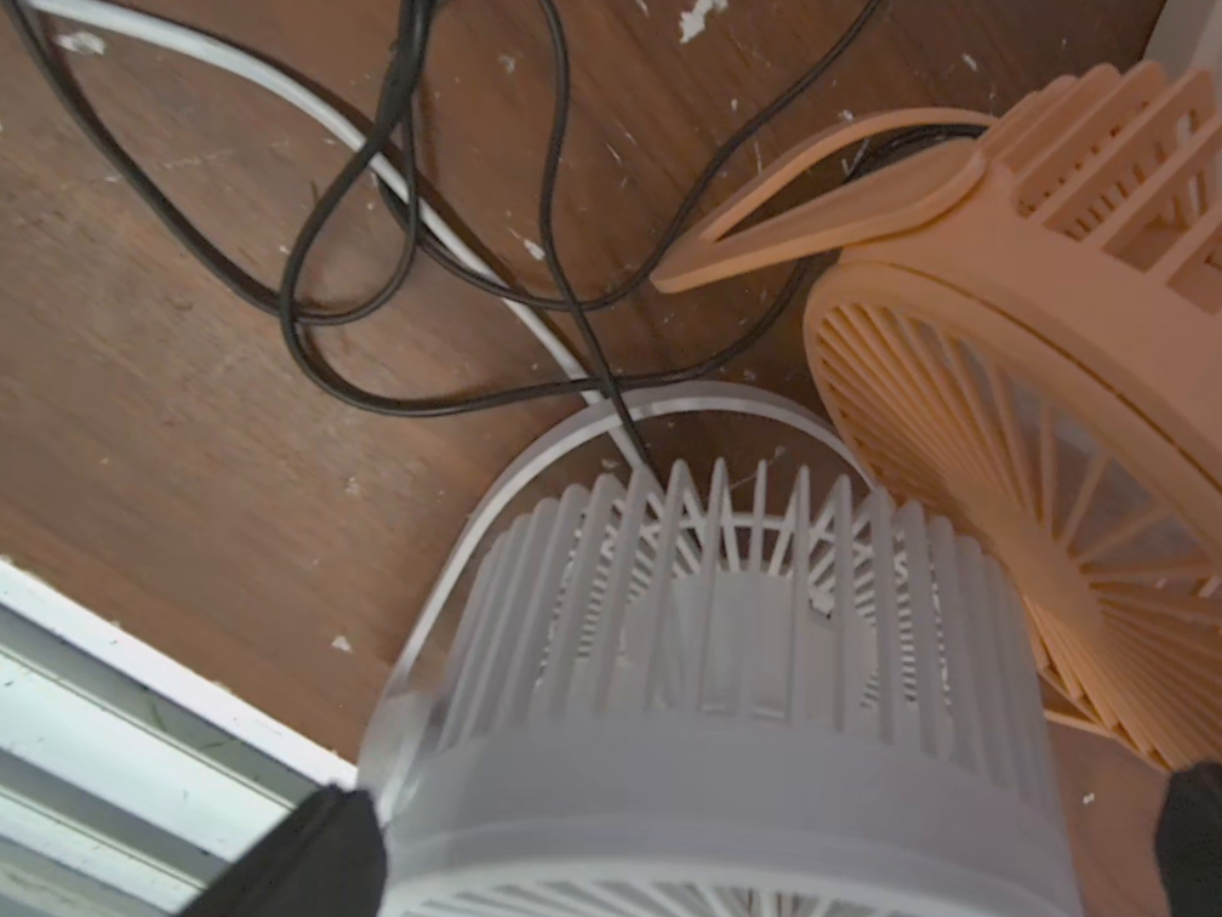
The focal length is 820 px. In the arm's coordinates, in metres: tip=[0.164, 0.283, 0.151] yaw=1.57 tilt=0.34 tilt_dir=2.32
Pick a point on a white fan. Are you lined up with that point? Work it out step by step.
White fan: pixel (725, 835)
Where the gripper would land: (704, 674)
Error right in the picture ≈ -0.001 m
Error up in the picture ≈ -0.011 m
Picture right, in the arm's axes = (cos(yaw), sin(yaw)) = (cos(1.57), sin(1.57)) = (0.001, 1.000)
Picture up, in the arm's axes = (-sin(yaw), cos(yaw)) = (-1.000, 0.001)
Move = error right × picture right + error up × picture up = -0.001 × (0.001, 1.000) + (-0.011) × (-1.000, 0.001) = (0.011, -0.001) m
New position = tip + move = (0.164, 0.283) + (0.011, -0.001) = (0.175, 0.282) m
Distance to move = √(0.011² + (-0.001)²) = 0.011 m
Lined up (within 0.02 m)? 0.011 < 0.02, so yes
